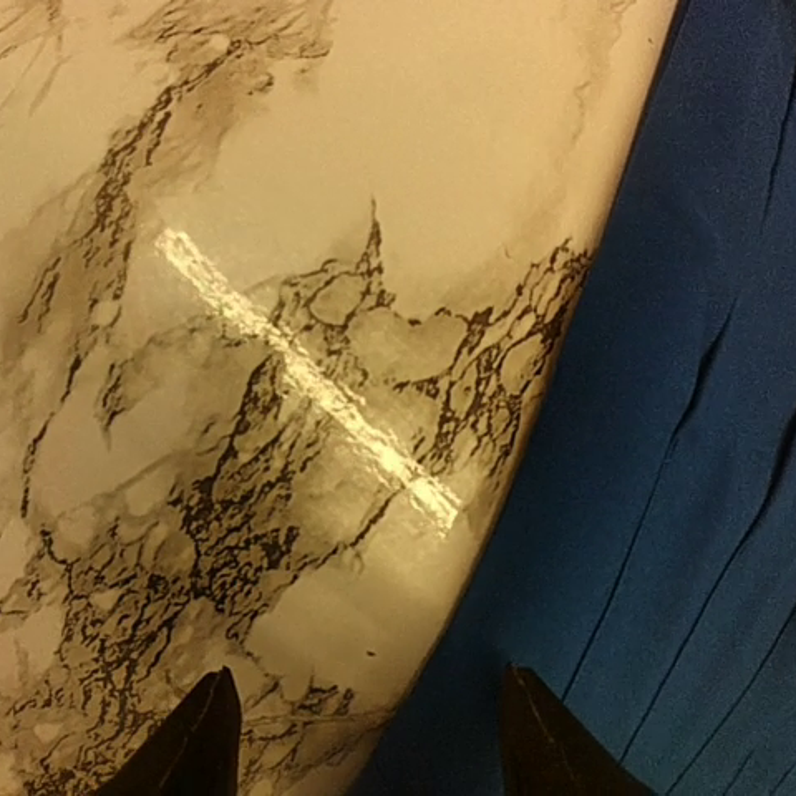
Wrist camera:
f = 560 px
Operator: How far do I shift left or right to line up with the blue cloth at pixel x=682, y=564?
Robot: 3.2 inches right, roughly.
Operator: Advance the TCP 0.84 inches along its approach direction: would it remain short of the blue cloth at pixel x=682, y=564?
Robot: yes
